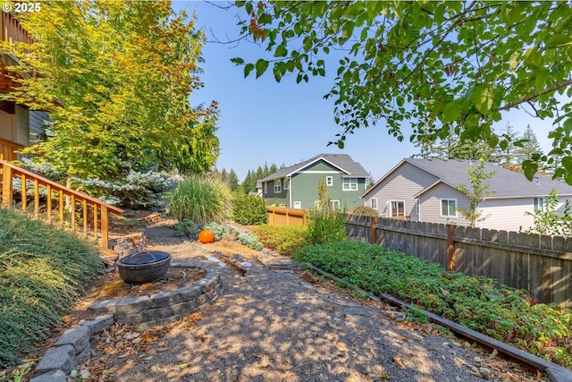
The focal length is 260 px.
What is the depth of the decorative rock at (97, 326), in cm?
245.4
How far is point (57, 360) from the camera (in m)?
1.87
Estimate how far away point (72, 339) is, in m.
2.13
